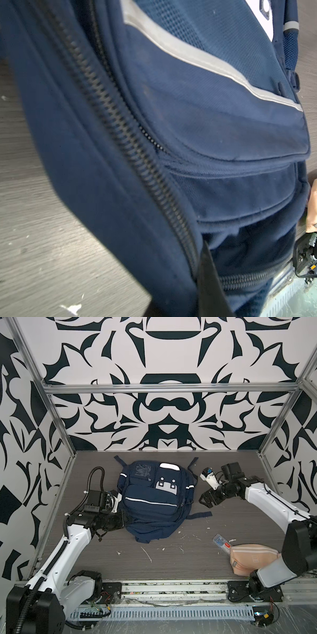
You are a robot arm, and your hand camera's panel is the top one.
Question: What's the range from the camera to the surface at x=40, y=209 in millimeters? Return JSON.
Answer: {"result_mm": 173}

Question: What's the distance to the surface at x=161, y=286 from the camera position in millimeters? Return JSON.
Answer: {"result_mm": 68}

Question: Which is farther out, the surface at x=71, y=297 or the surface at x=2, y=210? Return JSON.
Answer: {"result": "surface at x=71, y=297"}

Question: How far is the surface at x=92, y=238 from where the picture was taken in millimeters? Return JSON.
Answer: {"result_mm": 193}

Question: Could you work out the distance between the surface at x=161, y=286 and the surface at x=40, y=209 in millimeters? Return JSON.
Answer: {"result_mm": 147}

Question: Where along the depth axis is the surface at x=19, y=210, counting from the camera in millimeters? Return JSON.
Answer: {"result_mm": 167}

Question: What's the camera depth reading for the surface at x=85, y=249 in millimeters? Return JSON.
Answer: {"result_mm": 191}

